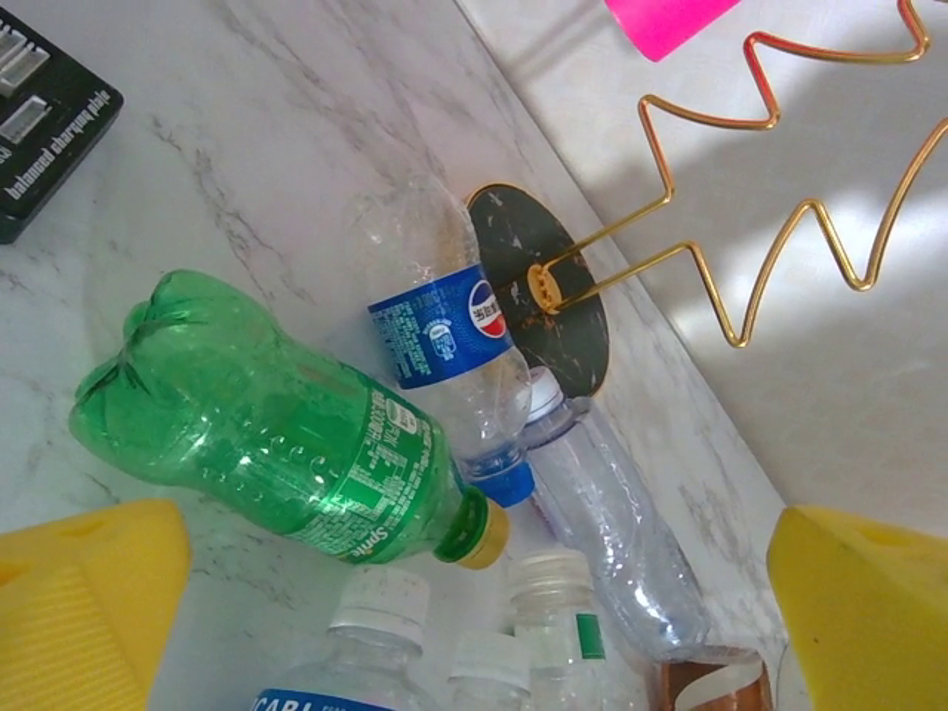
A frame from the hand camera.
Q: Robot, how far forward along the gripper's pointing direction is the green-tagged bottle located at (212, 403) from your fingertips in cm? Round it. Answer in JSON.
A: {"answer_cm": 6}
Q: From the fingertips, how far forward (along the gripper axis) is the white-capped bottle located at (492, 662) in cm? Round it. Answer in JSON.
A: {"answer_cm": 7}
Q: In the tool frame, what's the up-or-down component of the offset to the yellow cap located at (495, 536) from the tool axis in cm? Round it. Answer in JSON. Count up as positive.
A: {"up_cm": -11}
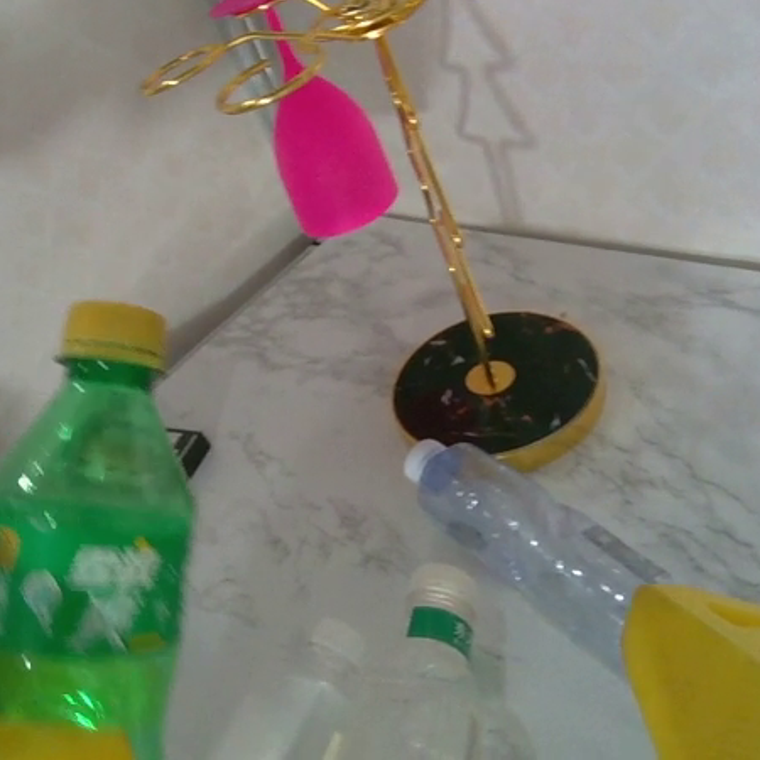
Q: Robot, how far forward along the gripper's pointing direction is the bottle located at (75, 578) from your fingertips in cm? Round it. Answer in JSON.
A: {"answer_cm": 6}
